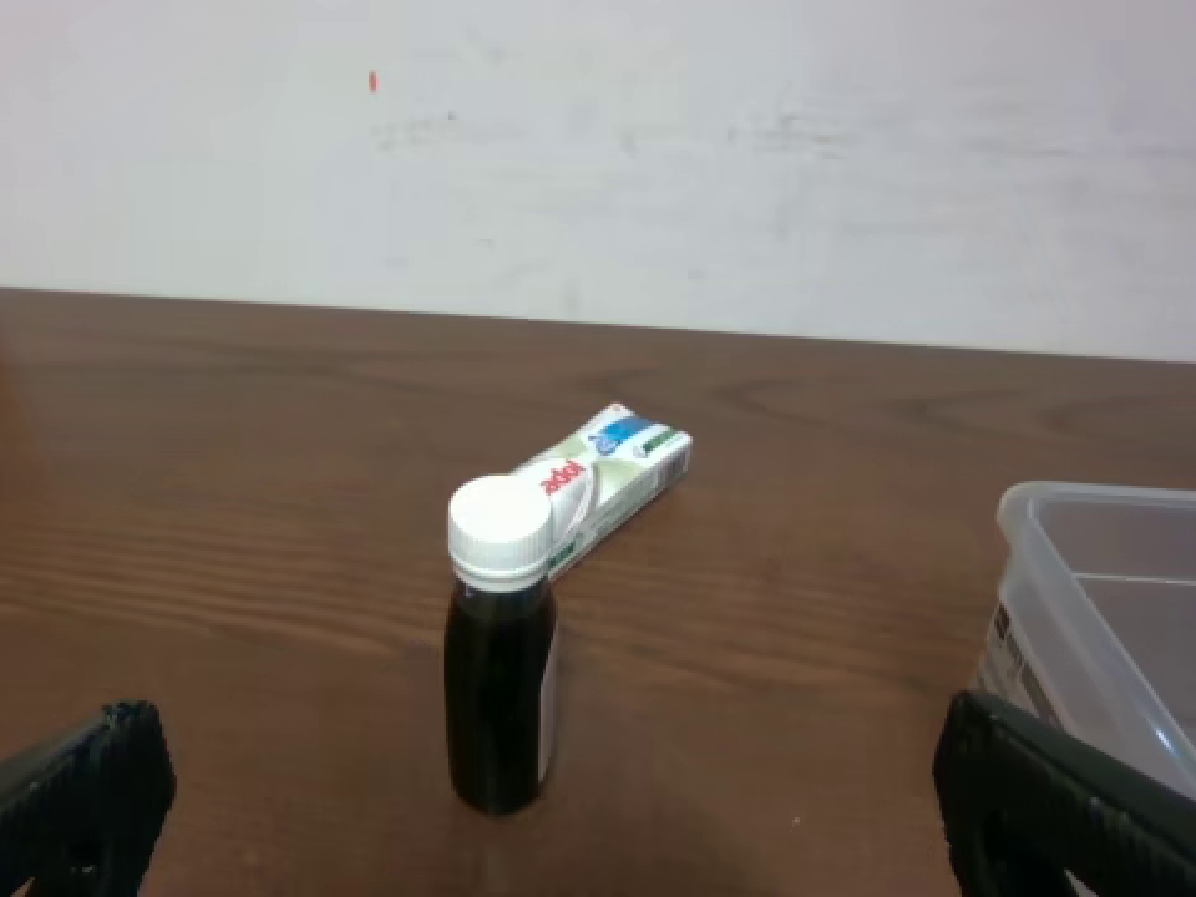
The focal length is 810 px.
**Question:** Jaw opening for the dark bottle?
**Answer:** 1.3 inches.

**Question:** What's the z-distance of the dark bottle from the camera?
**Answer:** 9.2 inches.

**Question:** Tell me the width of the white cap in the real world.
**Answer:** 1.1 inches.

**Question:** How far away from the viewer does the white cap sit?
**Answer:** 8.9 inches.

